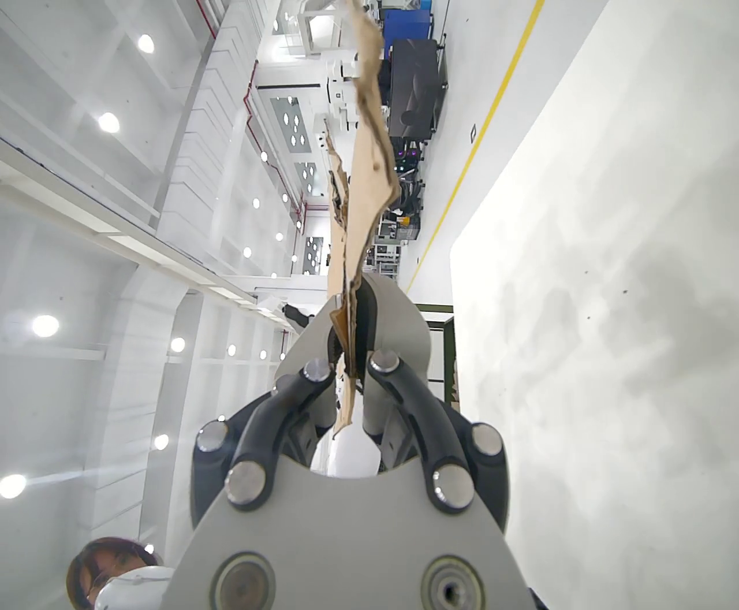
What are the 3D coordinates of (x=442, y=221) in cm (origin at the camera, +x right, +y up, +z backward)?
(95.9, 86.6, -322.6)

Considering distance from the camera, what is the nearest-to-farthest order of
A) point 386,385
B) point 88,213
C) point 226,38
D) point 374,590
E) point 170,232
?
point 374,590
point 386,385
point 88,213
point 170,232
point 226,38

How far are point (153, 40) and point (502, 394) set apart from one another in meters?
6.307

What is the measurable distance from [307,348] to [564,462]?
1.145ft

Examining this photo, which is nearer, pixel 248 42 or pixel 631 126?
pixel 631 126

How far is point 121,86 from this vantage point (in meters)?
3.508

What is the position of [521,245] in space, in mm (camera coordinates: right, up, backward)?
(231, 70, -386)

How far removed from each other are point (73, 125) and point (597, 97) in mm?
4985

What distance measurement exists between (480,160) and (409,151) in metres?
2.608

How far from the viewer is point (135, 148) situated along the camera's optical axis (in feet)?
12.646

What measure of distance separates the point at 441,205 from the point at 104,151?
4.467 metres

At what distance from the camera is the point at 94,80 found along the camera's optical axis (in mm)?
3132

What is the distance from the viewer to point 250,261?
6.423 metres

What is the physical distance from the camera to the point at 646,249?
19.8 centimetres

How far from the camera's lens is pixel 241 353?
6.285 m

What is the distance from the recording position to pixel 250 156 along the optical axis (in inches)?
242.18

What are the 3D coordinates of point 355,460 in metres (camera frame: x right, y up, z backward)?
(-0.008, -0.233, -0.379)

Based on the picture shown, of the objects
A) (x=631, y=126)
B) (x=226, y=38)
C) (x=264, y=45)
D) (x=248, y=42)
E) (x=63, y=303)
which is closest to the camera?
(x=631, y=126)

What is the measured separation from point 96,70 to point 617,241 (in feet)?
17.852

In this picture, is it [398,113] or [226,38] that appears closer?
[398,113]

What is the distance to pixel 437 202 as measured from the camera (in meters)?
3.414

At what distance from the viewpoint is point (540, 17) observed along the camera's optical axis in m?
1.265

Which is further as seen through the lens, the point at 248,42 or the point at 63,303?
the point at 248,42
